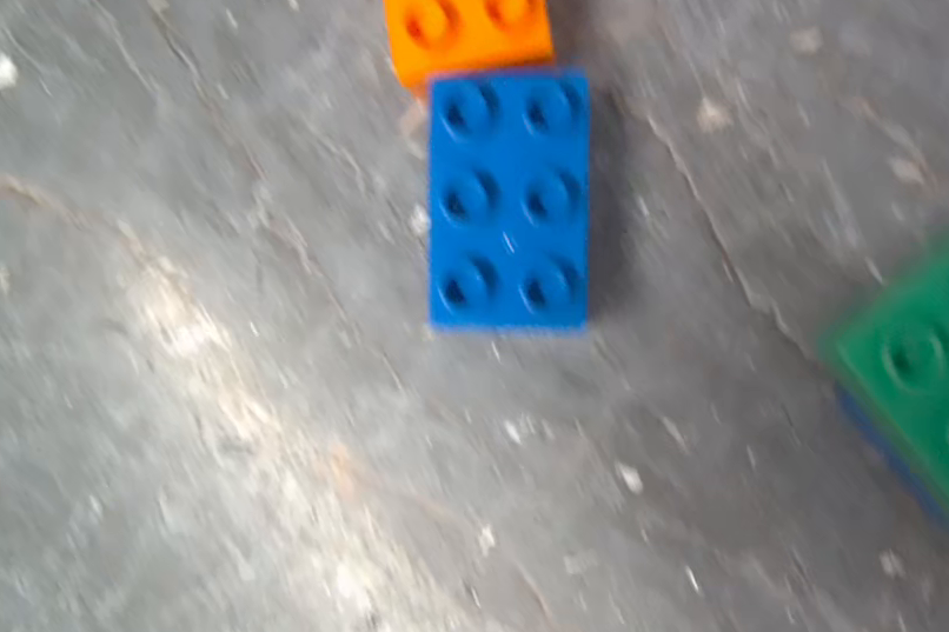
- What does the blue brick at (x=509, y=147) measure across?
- 31 millimeters
